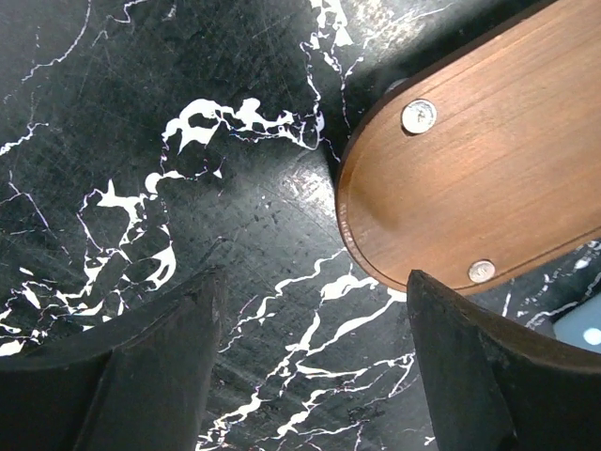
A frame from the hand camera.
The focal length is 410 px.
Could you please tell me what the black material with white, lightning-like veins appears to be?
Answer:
A marble-patterned surface
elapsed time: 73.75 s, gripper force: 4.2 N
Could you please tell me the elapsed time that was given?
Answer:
The elapsed time given is 73.75 s.
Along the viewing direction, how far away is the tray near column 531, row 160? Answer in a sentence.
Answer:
From the lens, the tray near column 531, row 160 is about 149 millimetres away.
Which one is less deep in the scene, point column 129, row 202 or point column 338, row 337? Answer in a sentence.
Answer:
Point column 129, row 202 and point column 338, row 337 differ in depth, and the closer of them is point column 129, row 202.
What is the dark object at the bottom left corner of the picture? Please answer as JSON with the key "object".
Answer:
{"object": "gripper finger"}
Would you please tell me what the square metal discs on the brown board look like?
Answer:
They're round, not square, and resemble screw heads.
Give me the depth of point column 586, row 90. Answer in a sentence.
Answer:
From the lens, point column 586, row 90 is about 137 millimetres away.
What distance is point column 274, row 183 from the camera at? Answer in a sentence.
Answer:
Seen from the camera, point column 274, row 183 lies at a depth of 181 millimetres.
